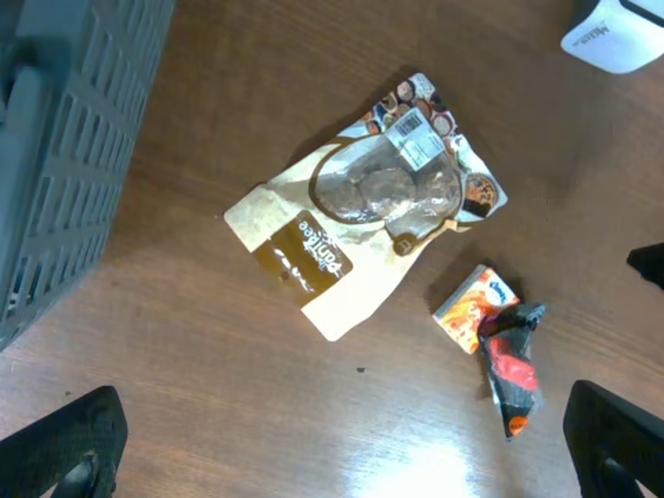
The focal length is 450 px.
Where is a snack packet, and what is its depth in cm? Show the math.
Position in the image: (336, 226)
Endpoints: (275, 279), (466, 138)
Span in pixels = √((466 - 275)² + (279 - 138)²) = 237 px
True span ≈ 22.5 cm
Depth = focal length · true span / span in pixels = 450 · 22.5 / 237 = 42.7 cm
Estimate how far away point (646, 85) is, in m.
0.49
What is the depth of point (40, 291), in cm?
22.8
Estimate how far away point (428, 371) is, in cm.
46.8
